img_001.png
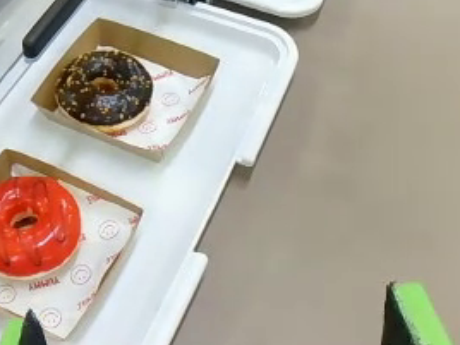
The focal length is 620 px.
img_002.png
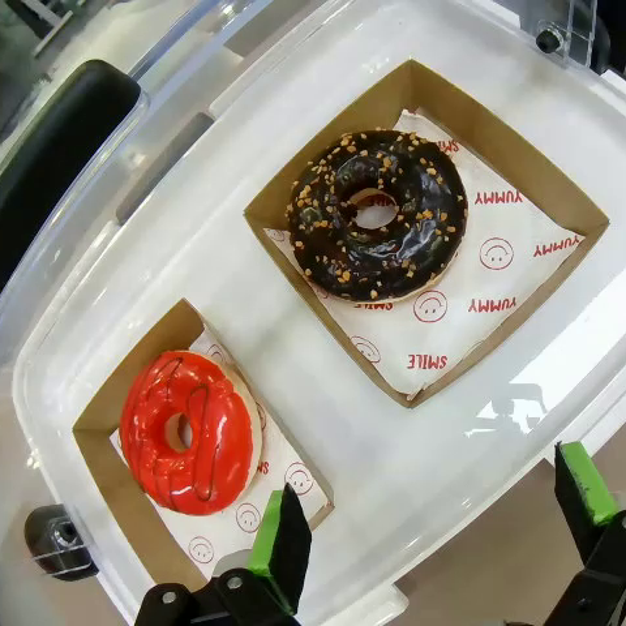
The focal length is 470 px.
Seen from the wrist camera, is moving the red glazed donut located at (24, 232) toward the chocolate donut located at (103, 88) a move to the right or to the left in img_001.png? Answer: right
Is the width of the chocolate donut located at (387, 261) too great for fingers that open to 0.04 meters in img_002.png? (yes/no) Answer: Yes
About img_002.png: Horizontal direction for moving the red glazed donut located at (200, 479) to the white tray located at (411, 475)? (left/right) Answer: right
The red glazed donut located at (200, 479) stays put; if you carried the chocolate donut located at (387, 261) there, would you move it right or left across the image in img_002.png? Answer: left
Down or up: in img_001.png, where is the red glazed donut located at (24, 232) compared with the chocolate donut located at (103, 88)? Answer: down
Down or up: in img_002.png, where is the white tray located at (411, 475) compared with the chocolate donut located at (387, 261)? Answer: down
